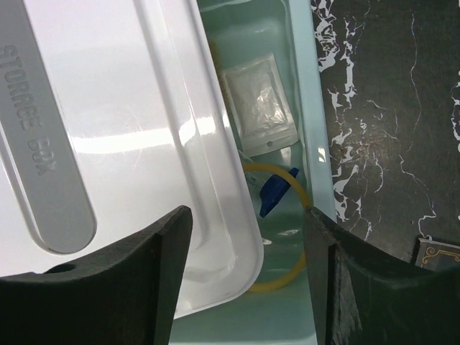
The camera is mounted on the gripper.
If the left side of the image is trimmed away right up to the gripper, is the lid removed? yes
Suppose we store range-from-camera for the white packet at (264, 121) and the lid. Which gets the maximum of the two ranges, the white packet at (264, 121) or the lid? the white packet
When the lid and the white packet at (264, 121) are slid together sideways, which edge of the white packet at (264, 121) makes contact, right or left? left
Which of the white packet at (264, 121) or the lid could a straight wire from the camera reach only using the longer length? the white packet
